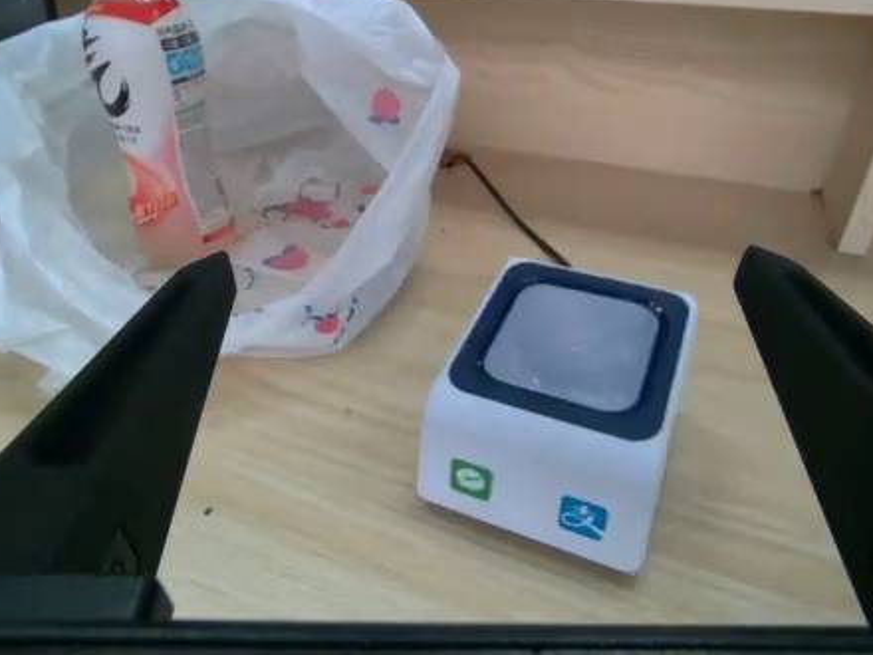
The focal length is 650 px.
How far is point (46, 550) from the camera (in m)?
0.065
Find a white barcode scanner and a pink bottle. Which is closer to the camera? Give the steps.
White barcode scanner: at (564, 417), depth ~ 25.6 cm
Pink bottle: at (165, 130), depth ~ 40.6 cm
Depths: 25.6 < 40.6
Answer: white barcode scanner
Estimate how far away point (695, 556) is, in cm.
27.6
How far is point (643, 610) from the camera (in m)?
0.255
